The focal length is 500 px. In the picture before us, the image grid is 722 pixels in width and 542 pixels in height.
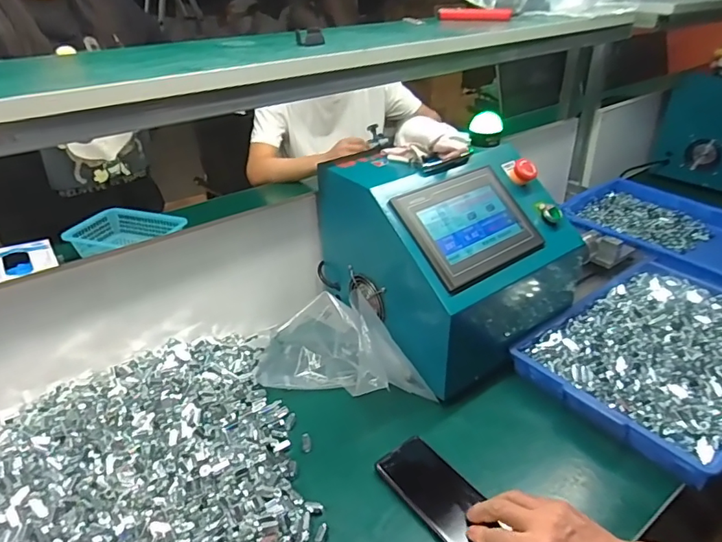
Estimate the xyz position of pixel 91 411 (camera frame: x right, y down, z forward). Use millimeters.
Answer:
(-342, 178, 635)

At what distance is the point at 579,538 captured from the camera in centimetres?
47.8

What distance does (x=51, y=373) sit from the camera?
2.230 ft

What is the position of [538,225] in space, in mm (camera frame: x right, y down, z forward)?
(266, -68, 753)

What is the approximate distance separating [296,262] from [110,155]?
1.765ft

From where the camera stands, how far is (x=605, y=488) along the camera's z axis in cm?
59.5

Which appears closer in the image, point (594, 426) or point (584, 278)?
point (594, 426)

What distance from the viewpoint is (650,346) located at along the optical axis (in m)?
0.752

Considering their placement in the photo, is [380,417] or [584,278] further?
[584,278]

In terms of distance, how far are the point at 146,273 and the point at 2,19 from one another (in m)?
0.528

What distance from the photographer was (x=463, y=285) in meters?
0.642

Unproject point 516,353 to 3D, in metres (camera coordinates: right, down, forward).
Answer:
(0.232, 0.123, 0.749)

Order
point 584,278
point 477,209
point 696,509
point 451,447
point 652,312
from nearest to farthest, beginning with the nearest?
point 451,447
point 477,209
point 652,312
point 584,278
point 696,509

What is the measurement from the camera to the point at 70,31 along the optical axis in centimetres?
99.5

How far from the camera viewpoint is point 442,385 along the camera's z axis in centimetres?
70.4

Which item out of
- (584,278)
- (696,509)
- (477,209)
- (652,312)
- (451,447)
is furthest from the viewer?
(696,509)

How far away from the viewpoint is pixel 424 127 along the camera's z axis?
75.2cm

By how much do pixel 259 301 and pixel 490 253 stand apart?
418 millimetres

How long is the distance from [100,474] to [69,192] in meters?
0.703

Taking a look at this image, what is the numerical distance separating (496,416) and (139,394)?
0.485 metres

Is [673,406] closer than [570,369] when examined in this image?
Yes

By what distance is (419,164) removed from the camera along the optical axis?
726mm

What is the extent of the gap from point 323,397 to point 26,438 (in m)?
0.374
